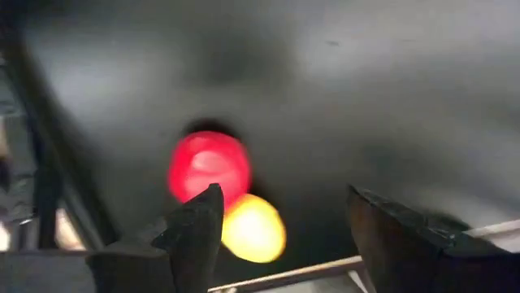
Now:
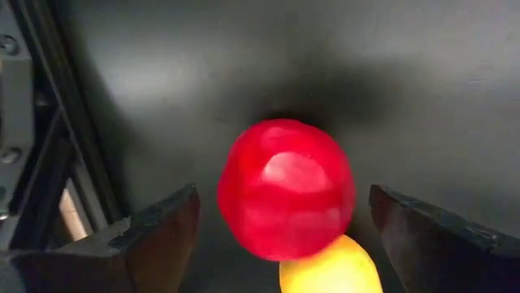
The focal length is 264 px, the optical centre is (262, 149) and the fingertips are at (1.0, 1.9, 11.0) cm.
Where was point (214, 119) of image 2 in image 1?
[156, 135]
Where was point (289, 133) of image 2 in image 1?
[206, 140]
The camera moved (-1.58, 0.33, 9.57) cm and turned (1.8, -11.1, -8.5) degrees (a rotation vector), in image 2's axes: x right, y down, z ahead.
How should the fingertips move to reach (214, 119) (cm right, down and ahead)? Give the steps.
In image 1: (156, 135)
Lens distortion: small
Corrected for the turn = (156, 135) rotated by (-1.8, 11.1, 8.5) degrees = (214, 133)
Shift in y = 133 - 119 = 14 px
Pixels from centre = 133 - 149 = -16 px
Depth = (focal length × move down - pixels from centre × move ahead) / shift = (264 × 0.33 - (-16) × 9.57) / 14 = (87.12 - (-153.12)) / 14 = 240.24 / 14 = 17.2 cm
Right of the camera = (x - centre x) × depth / focal length = (214 - 262) × 17.2 / 264 = -3.1 cm
Down from the camera = (y - centre y) × depth / focal length = (119 - 149) × 17.2 / 264 = -2.0 cm
From the fingertips = (right, down, depth) - fingertips = (-3.1, -2.0, 17.2) - (1.0, 1.9, 11.0) = (-4.1, -3.9, 6.2) cm
Between the fingers? no
